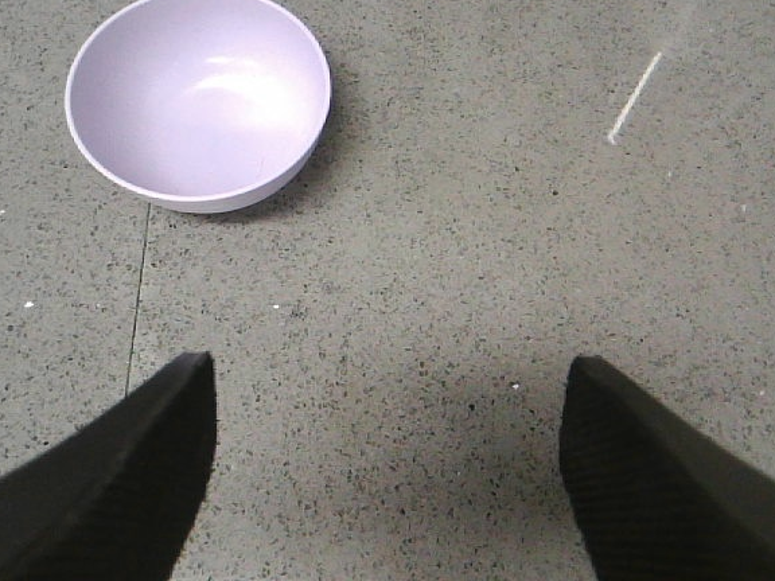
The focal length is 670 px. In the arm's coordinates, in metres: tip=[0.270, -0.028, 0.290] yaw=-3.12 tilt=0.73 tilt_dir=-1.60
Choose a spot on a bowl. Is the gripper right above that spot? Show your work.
Bowl: pixel (197, 102)
Spot straight below the gripper: (362, 456)
Offset right in the image ≈ -0.103 m
Offset up in the image ≈ 0.197 m
Image right, in the arm's axes = (cos(yaw), sin(yaw)) = (cos(-3.12), sin(-3.12)) = (-1.000, -0.022)
Image up, in the arm's axes = (-sin(yaw), cos(yaw)) = (0.022, -1.000)
Move = offset right · image right + offset up · image up = -0.103 · (-1.000, -0.022) + 0.197 · (0.022, -1.000) = (0.107, -0.195) m
New position = tip + move = (0.270, -0.028) + (0.107, -0.195) = (0.377, -0.223) m
Distance to move = √(0.107² + (-0.195)²) = 0.222 m
Lined up (within 0.02 m)? 0.222 ≥ 0.02, so no
